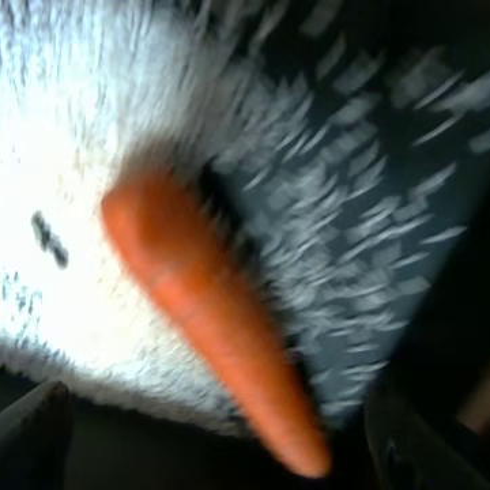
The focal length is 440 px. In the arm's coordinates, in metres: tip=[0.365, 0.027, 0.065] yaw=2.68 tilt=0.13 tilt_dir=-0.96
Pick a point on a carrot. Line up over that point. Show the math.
Carrot: at (164, 237)
Where the gripper would land: (237, 281)
Error right in the picture ~ -0.022 m
Error up in the picture ~ 0.018 m
Picture right, in the arm's axes = (cos(yaw), sin(yaw)) = (cos(2.68), sin(2.68)) = (-0.895, 0.445)
Picture up, in the arm's axes = (-sin(yaw), cos(yaw)) = (-0.445, -0.895)
Move = error right * picture right + error up * picture up = -0.022 * (-0.895, 0.445) + 0.018 * (-0.445, -0.895) = (0.012, -0.026) m
New position = tip + move = (0.365, 0.027) + (0.012, -0.026) = (0.377, 0.001) m
Length of the move = sqrt(0.012**2 + (-0.026)**2) = 0.029 m
Lined up already (within 0.02 m)? 0.029 >= 0.02, so no
